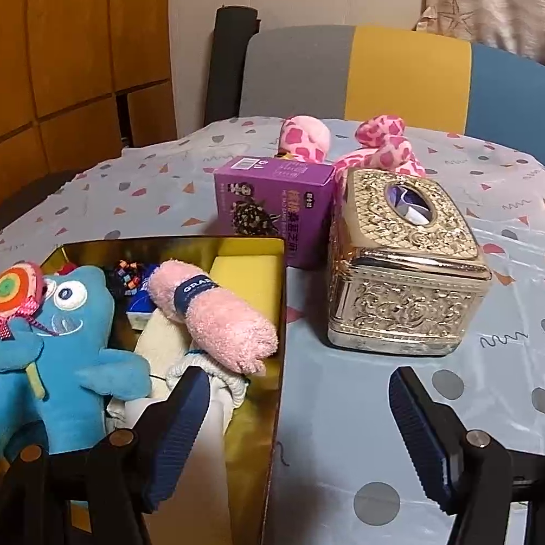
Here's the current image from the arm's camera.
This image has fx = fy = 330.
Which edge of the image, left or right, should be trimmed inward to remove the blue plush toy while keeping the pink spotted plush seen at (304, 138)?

Left

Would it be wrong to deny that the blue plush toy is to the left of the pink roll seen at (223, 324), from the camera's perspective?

Yes

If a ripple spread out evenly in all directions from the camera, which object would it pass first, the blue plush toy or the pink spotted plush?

The blue plush toy

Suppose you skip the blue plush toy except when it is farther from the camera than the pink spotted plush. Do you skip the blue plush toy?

Yes

